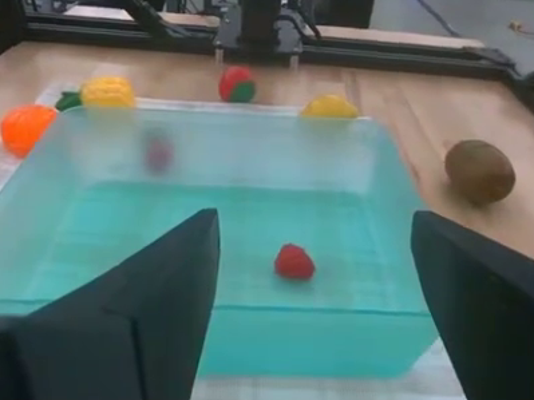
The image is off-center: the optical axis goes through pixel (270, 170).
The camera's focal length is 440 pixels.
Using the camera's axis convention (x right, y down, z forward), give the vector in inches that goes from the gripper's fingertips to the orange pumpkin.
(-8.7, -2.2, 10.5)
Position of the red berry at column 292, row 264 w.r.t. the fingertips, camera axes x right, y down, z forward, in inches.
(0.2, 1.8, 7.1)
